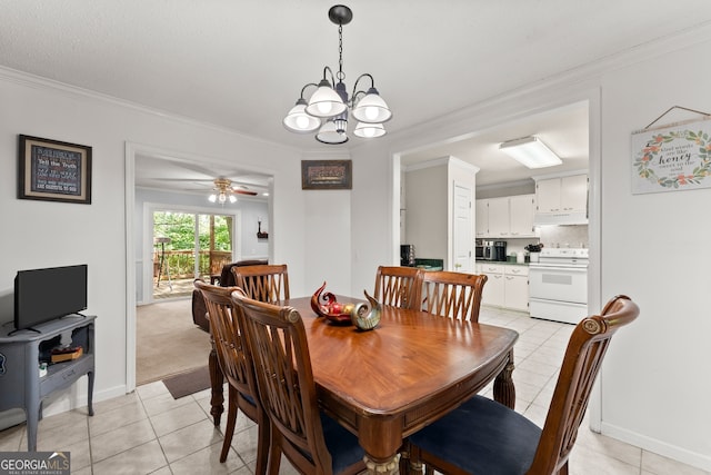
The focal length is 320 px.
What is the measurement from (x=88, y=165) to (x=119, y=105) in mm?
552

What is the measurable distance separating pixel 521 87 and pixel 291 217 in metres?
2.62

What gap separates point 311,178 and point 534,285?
12.5 ft

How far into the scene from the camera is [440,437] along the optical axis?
118cm

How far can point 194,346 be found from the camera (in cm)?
368

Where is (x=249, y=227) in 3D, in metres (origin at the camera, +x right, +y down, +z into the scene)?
(-2.61, -0.25, 7.77)

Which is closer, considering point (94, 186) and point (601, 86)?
point (601, 86)

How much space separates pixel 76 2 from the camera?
1.50m

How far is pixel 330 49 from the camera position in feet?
6.15

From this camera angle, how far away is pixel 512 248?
6.00 metres

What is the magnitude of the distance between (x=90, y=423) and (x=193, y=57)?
252 cm

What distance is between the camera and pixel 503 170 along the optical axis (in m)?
5.07

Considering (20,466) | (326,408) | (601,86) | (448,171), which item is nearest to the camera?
(326,408)

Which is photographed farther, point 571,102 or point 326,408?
point 571,102

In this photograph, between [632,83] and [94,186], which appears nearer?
[632,83]

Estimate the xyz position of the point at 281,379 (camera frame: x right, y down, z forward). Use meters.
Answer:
(-0.25, 0.48, 1.08)

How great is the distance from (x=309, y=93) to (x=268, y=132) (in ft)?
3.42

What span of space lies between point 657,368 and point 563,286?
3.08m

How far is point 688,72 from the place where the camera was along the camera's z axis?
5.79ft

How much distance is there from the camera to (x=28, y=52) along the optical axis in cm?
191

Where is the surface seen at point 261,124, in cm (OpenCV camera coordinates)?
(-91, -110, 307)

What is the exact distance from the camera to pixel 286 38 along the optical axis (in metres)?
1.77

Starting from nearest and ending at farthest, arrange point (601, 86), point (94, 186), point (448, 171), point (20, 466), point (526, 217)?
point (20, 466) < point (601, 86) < point (94, 186) < point (448, 171) < point (526, 217)
